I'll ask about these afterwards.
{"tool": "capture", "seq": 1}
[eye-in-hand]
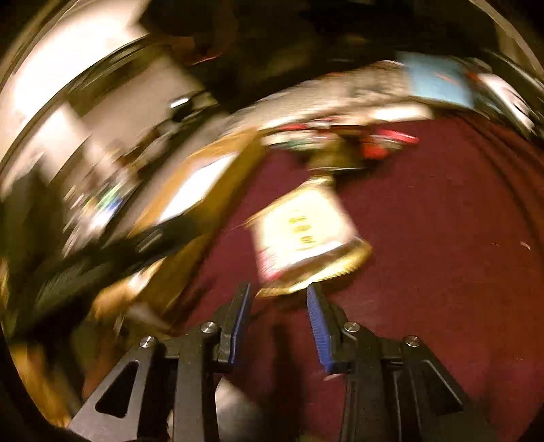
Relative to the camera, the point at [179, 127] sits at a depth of 132.8 centimetres.
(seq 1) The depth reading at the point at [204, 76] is 42.3 centimetres.
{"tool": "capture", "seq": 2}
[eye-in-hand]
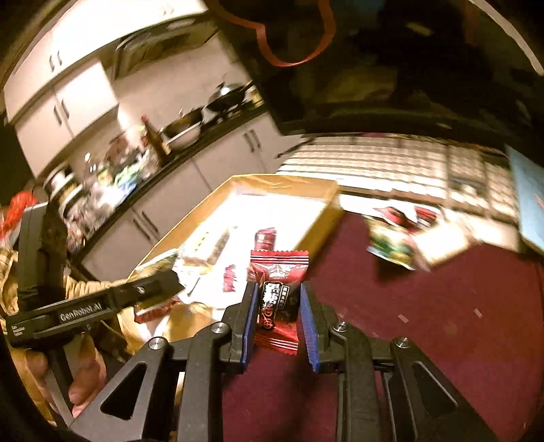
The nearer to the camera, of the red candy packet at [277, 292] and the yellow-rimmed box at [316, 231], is the red candy packet.
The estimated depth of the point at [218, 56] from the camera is 138.0 centimetres.
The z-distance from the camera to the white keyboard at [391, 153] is 27.3 centimetres.
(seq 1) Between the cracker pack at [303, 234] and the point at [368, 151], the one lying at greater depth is the point at [368, 151].
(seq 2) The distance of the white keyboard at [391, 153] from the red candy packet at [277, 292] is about 28.1 centimetres.
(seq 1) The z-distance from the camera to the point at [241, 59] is 36.2 centimetres.
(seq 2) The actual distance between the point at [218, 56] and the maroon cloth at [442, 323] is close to 208.5 centimetres.
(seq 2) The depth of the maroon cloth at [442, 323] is 11.9 centimetres.
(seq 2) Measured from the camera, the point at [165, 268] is 17.0 centimetres away.
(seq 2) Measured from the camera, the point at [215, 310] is 21.9 centimetres away.
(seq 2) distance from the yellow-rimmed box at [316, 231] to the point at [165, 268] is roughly 16.0 centimetres
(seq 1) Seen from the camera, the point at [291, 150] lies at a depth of 25.0 centimetres.
